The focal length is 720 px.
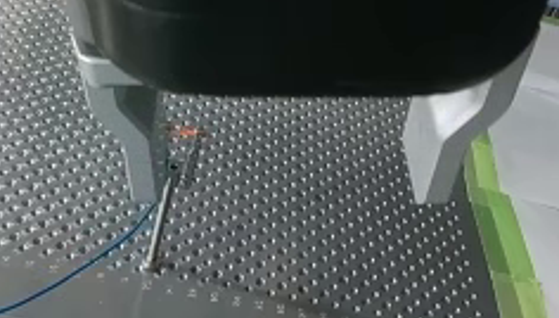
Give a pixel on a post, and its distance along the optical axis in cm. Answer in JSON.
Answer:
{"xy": [162, 221], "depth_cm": 60.6}

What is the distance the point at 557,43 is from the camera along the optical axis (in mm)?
1128

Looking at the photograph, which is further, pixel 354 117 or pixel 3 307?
pixel 354 117

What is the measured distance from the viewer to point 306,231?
0.709 m

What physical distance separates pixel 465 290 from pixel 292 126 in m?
0.255

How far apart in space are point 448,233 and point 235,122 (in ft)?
0.838

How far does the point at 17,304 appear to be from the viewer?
22.35 inches

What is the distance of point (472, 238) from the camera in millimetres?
766

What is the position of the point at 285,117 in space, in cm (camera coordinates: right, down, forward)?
(0.7, -4.8, 82.4)

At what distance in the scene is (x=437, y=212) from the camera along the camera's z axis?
2.556 feet

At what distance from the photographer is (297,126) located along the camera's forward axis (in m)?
0.819

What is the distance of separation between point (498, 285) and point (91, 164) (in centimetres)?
41.8

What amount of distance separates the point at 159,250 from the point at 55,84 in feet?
0.789

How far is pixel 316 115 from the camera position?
0.841m

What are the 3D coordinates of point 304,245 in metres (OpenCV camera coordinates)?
(0.024, 0.083, 0.696)

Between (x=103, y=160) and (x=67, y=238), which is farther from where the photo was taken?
(x=103, y=160)

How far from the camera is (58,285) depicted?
591 millimetres

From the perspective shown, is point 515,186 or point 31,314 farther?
point 515,186
